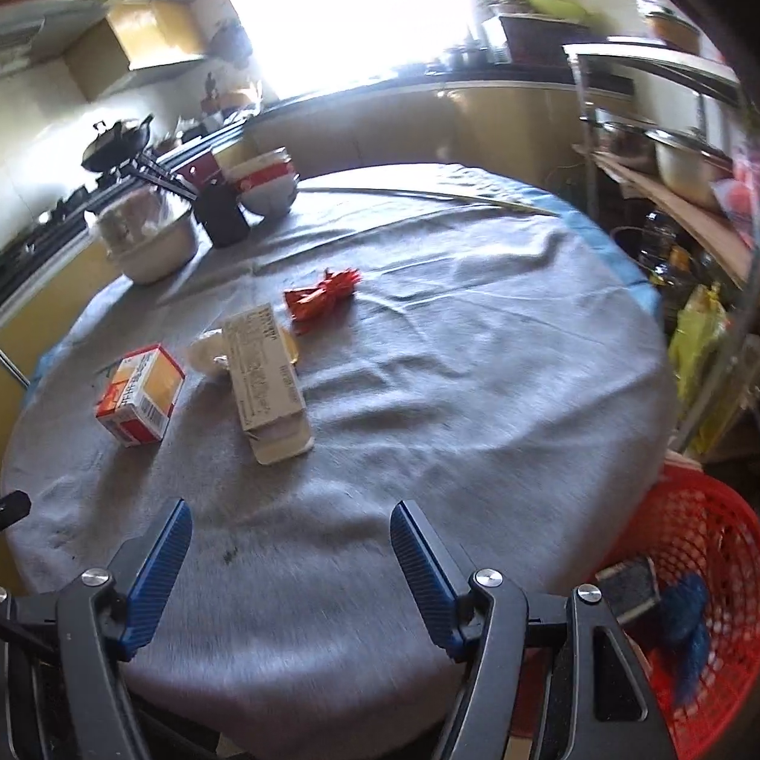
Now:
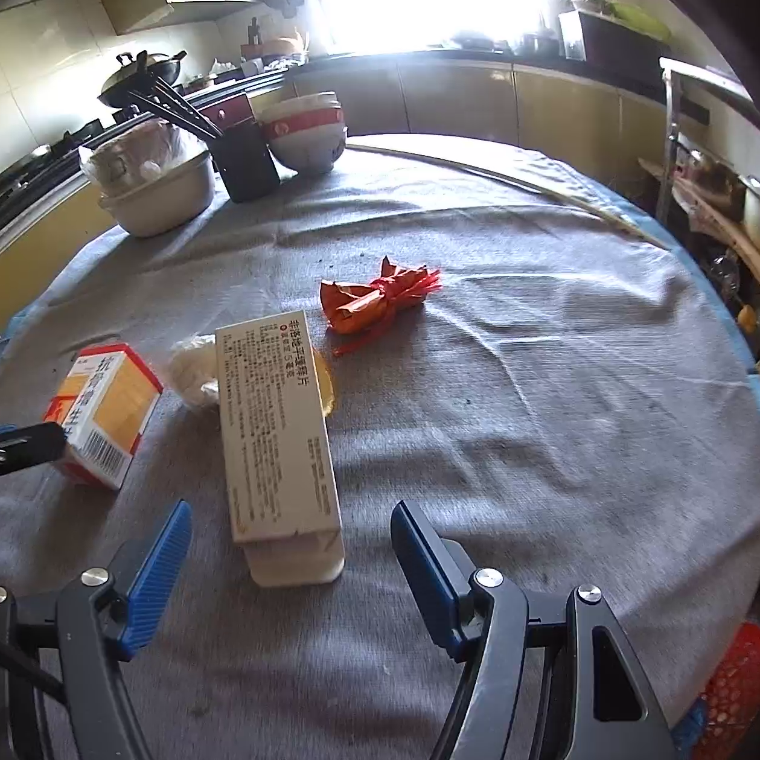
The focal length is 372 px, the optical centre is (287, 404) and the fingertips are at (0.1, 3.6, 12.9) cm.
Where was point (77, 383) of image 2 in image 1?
[127, 372]
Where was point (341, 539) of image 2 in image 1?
[309, 426]
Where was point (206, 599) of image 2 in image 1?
[228, 482]
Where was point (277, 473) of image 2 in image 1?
[265, 387]
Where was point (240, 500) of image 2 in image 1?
[245, 406]
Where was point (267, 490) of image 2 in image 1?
[260, 397]
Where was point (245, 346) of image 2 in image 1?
[239, 325]
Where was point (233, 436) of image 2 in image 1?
[237, 374]
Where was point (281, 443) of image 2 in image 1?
[265, 372]
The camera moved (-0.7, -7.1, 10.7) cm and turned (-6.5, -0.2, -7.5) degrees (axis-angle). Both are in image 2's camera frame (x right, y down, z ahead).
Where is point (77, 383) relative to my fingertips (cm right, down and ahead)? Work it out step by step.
Match in image 1: (127, 372)
Lens distortion: noticeable, but triangulation still works here
Corrected for the turn = (127, 372) rotated by (6.5, 0.2, 7.5) degrees = (134, 308)
Disparity in y = 308 - 383 = -75 px
Pixels from centre = 308 - 404 = -96 px
Depth = (focal length * move down - pixels from centre * move ahead) / disparity = (372 * (-7.1) - (-96) * 10.7) / (-75) = (-2641.2 - (-1027.2)) / (-75) = -1614 / (-75) = 21.5 cm
Right of the camera: about -13.7 cm
Down from the camera: about -1.4 cm
Offset = (right, down, depth) - fingertips = (-13.7, -1.4, 21.5) - (0.1, 3.6, 12.9) = (-13.8, -5.0, 8.6) cm
Between the fingers? no
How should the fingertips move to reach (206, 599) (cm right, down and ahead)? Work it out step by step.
Match in image 1: (228, 482)
Lens distortion: too large to triangulate
Depth by eye: about 15.4 cm
Right of the camera: about -3.8 cm
Down from the camera: about 9.1 cm
Offset = (right, down, depth) - fingertips = (-3.8, 9.1, 15.4) - (0.1, 3.6, 12.9) = (-3.9, 5.5, 2.5) cm
Between the fingers? no
